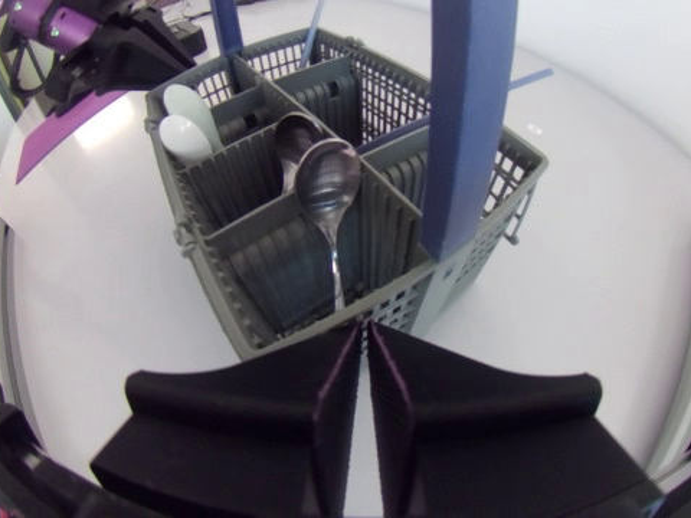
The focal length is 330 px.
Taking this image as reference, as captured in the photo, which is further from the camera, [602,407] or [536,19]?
[536,19]

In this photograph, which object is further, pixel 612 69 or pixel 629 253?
pixel 612 69

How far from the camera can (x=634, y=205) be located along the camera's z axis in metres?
0.25

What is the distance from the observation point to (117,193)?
305 mm

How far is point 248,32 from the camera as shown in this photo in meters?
0.54

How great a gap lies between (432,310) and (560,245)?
16.6 centimetres

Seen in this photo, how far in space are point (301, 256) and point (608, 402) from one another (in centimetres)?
23.8

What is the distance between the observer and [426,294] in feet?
0.42

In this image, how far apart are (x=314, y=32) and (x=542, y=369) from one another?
0.32 metres

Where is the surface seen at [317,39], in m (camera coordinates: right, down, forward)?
(-0.027, -0.188, 0.236)

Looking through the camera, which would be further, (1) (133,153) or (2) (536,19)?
(2) (536,19)

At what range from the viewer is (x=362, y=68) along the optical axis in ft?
0.75

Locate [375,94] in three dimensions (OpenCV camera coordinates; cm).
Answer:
(2.2, -12.8, 23.2)

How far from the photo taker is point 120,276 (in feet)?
0.81

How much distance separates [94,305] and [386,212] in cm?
27.0

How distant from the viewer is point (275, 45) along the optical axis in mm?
234

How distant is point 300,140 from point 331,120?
0.09 metres

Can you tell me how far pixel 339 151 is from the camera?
0.14 m

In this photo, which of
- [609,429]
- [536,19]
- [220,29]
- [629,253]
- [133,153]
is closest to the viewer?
[609,429]

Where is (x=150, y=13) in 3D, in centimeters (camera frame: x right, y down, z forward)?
(-17.2, -20.3, 18.1)

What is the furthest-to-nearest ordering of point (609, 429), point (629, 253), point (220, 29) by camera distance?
1. point (629, 253)
2. point (220, 29)
3. point (609, 429)

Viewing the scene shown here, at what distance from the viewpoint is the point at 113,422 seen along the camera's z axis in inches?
7.08

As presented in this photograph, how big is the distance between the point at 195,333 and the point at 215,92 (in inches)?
7.64
